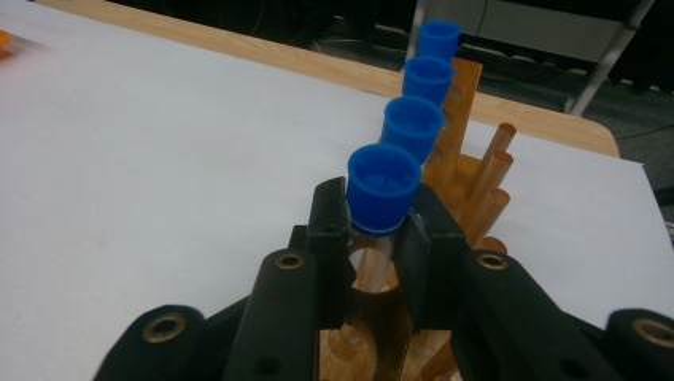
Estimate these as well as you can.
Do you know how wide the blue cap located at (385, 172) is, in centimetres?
1.5 centimetres
